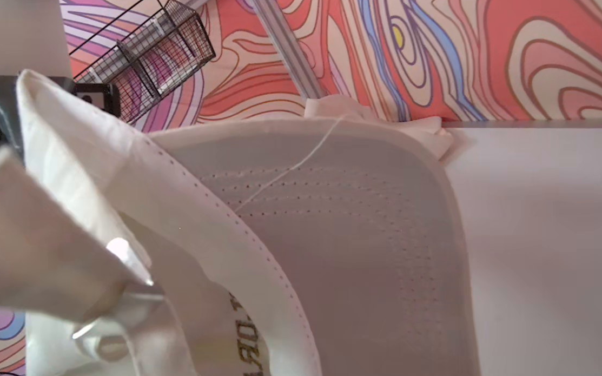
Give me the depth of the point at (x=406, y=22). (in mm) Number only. 602
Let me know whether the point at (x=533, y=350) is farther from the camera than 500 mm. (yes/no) no
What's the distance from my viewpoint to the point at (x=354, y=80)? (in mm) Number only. 772
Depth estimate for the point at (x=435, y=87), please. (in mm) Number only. 637
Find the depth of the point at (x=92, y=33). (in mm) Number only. 641
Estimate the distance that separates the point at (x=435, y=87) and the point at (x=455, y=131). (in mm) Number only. 91
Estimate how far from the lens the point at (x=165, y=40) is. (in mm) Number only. 668
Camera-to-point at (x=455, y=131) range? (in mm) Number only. 584
